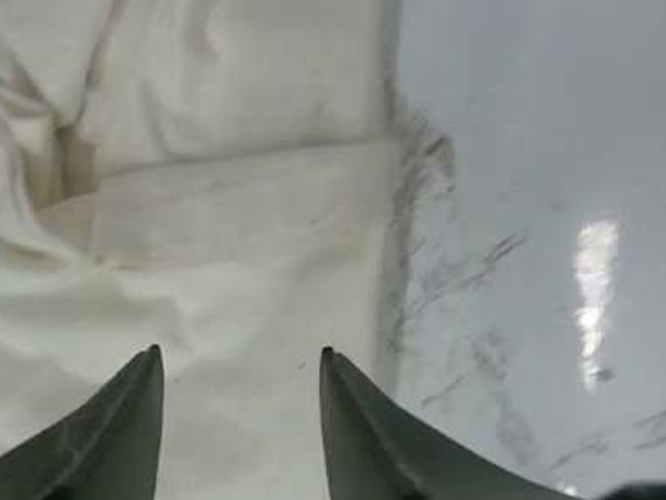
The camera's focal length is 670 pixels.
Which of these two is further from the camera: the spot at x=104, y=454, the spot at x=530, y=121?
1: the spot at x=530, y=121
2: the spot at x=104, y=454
1

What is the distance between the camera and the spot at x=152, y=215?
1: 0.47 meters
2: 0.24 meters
2

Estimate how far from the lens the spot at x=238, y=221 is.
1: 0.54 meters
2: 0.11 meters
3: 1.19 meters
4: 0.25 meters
4

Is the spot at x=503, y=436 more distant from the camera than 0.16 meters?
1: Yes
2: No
1

